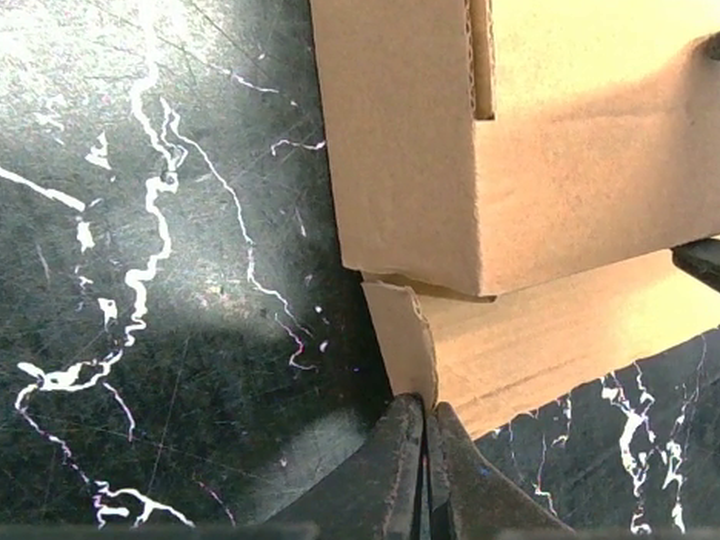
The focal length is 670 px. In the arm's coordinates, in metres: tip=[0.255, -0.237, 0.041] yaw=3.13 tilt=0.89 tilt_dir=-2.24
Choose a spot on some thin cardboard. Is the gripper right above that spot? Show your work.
Thin cardboard: at (485, 354)
Spot straight below the gripper: (364, 386)
Error right in the picture ≈ 0.030 m
Error up in the picture ≈ 0.006 m
Picture right, in the arm's axes = (cos(yaw), sin(yaw)) = (cos(3.13), sin(3.13)) = (-1.000, 0.012)
Picture up, in the arm's axes = (-sin(yaw), cos(yaw)) = (-0.012, -1.000)
Move = error right × picture right + error up × picture up = 0.030 × (-1.000, 0.012) + 0.006 × (-0.012, -1.000) = (-0.030, -0.006) m
Target = tip + move = (0.255, -0.237) + (-0.030, -0.006) = (0.225, -0.243) m
Length of the move = √((-0.030)² + (-0.006)²) = 0.031 m
Lined up (within 0.02 m)? 0.031 ≥ 0.02, so no
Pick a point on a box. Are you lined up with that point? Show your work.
Box: at (548, 146)
Spot straight below the gripper: (364, 386)
Error right in the picture ≈ 0.008 m
Error up in the picture ≈ 0.057 m
Picture right, in the arm's axes = (cos(yaw), sin(yaw)) = (cos(3.13), sin(3.13)) = (-1.000, 0.012)
Picture up, in the arm's axes = (-sin(yaw), cos(yaw)) = (-0.012, -1.000)
Move = error right × picture right + error up × picture up = 0.008 × (-1.000, 0.012) + 0.057 × (-0.012, -1.000) = (-0.009, -0.057) m
Target = tip + move = (0.255, -0.237) + (-0.009, -0.057) = (0.246, -0.294) m
Length of the move = √((-0.009)² + (-0.057)²) = 0.058 m
Lined up (within 0.02 m)? 0.058 ≥ 0.02, so no
